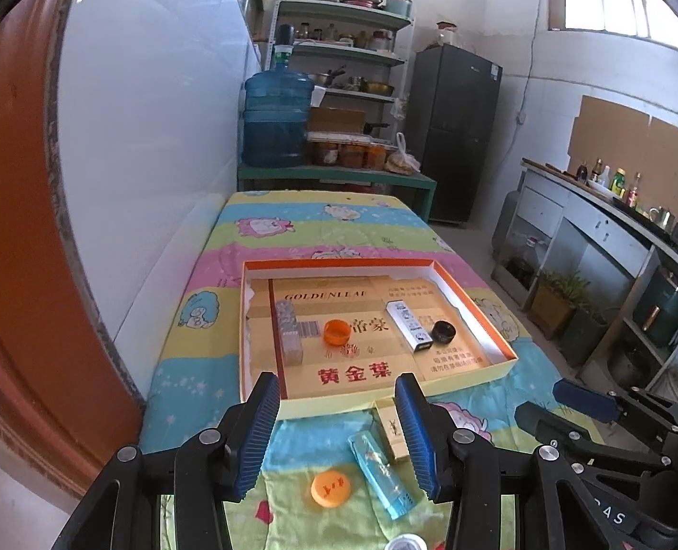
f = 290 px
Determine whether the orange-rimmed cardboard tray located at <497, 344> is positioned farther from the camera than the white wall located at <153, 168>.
yes
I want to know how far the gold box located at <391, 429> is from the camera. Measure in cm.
approximately 22.2 cm
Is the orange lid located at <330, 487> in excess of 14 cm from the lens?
yes
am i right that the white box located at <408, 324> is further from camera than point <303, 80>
no
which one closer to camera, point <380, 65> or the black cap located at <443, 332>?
the black cap located at <443, 332>
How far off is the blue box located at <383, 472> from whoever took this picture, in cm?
approximately 19.3 cm
